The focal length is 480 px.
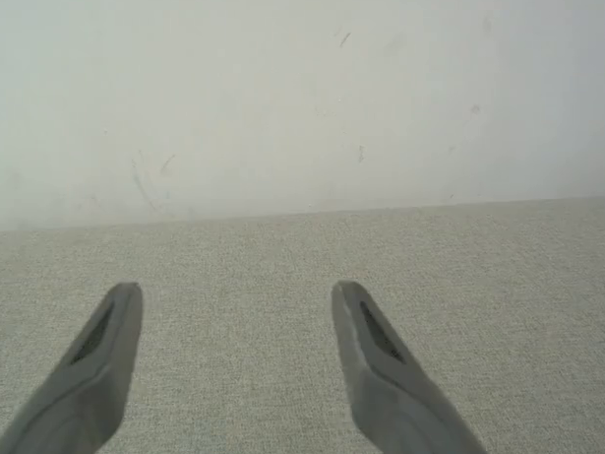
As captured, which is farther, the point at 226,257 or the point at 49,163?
the point at 49,163

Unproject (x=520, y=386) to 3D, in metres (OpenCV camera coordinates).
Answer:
(0.115, 0.085, 0.268)

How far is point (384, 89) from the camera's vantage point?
1.746 feet

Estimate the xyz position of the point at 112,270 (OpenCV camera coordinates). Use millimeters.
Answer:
(-147, 34, 362)

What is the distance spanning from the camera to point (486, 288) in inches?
13.44

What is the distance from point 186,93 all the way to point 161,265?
0.729 feet

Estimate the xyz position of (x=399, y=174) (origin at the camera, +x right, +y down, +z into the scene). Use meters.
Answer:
(0.115, -0.062, 0.598)

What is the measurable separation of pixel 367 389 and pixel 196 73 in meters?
0.470

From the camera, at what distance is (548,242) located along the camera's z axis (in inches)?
15.64

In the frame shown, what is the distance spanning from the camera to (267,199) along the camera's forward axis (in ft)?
1.945

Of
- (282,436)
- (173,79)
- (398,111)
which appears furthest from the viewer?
(398,111)

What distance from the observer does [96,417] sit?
0.075 metres

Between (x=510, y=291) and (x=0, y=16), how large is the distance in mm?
505

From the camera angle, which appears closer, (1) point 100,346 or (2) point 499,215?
(1) point 100,346

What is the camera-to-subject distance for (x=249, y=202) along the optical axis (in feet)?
1.945

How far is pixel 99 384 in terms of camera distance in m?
0.074

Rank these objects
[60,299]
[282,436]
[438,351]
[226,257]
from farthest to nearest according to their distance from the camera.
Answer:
[226,257]
[60,299]
[438,351]
[282,436]

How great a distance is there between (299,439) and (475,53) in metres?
0.443

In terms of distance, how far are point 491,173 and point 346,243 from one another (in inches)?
11.94

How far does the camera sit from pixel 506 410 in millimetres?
255

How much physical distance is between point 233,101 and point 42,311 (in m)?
0.298

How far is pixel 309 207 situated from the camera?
60.7cm

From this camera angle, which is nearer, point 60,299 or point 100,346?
point 100,346
